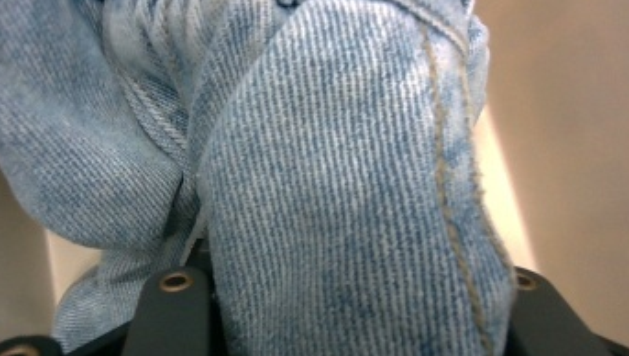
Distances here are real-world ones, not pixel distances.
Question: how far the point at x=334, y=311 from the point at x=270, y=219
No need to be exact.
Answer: 0.02 m

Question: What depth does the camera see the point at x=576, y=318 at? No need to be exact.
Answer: 0.07 m

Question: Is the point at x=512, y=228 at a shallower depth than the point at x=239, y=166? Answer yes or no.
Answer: no

